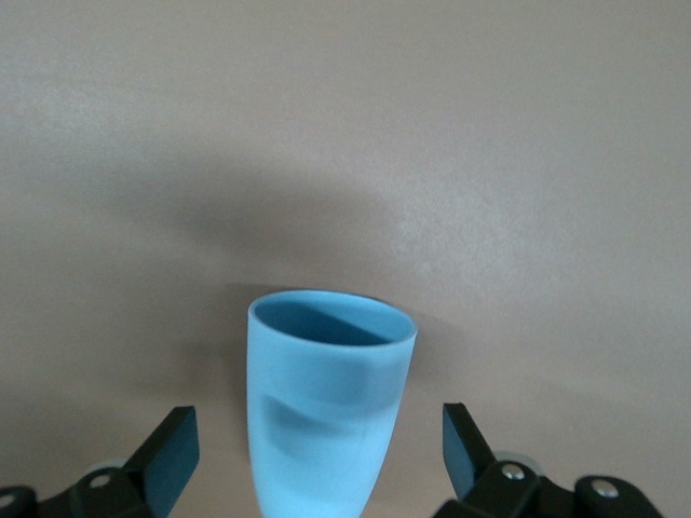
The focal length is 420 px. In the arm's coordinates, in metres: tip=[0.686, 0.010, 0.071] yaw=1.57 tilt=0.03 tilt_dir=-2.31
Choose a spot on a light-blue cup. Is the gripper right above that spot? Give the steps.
Light-blue cup: at (329, 353)
Going straight down, the gripper lands at: (321, 406)
Error right in the picture ≈ 0.004 m
Error up in the picture ≈ 0.023 m
Picture right, in the arm's axes = (cos(yaw), sin(yaw)) = (cos(1.57), sin(1.57)) = (0.001, 1.000)
Picture up, in the arm's axes = (-sin(yaw), cos(yaw)) = (-1.000, 0.001)
Move = error right · picture right + error up · picture up = 0.004 · (0.001, 1.000) + 0.023 · (-1.000, 0.001) = (-0.023, 0.004) m
Target = tip + move = (0.686, 0.010) + (-0.023, 0.004) = (0.663, 0.014) m
Distance to move = √((-0.023)² + 0.004²) = 0.023 m
Lined up (within 0.02 m)? 0.023 ≥ 0.02, so no
